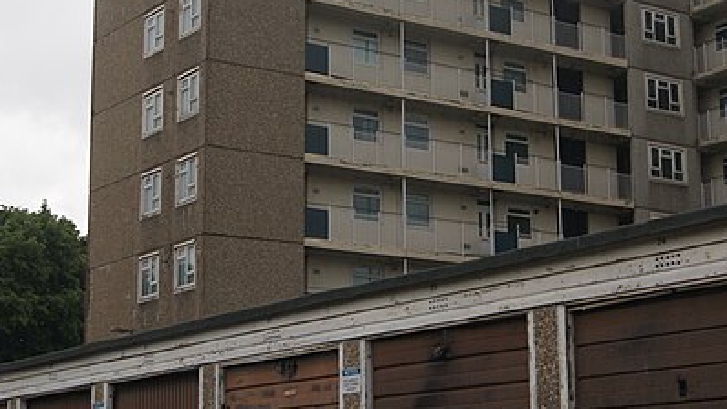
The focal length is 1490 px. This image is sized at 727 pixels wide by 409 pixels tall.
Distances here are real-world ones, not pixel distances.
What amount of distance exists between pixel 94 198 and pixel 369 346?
101 ft

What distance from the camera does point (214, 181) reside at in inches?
1659

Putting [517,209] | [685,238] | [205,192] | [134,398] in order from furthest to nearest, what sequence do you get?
[517,209]
[205,192]
[134,398]
[685,238]

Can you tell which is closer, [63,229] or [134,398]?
[134,398]

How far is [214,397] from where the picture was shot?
817 inches

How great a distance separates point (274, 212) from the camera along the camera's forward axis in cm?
4319

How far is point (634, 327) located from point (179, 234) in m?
28.8

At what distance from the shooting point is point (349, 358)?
18.5m

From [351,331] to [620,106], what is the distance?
1403 inches

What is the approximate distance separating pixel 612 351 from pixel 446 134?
33698mm

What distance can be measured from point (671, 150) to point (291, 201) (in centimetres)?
1642

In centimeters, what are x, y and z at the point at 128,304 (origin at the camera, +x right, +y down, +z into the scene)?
(-708, 300, 4478)

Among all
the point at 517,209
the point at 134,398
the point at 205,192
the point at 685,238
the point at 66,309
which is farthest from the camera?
the point at 66,309

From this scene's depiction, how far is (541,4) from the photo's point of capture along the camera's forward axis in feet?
171

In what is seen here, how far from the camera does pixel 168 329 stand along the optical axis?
21.8 meters

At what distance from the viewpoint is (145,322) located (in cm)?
4381

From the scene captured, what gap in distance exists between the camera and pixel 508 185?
1930 inches

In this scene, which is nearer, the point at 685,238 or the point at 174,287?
the point at 685,238

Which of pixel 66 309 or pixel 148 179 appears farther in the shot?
pixel 66 309

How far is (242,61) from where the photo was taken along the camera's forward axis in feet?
143

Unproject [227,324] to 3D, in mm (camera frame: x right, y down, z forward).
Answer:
(-1887, 1658, 20633)

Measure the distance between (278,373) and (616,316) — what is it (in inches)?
232

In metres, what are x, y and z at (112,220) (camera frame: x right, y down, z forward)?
(-7.86, 0.49, 46.43)
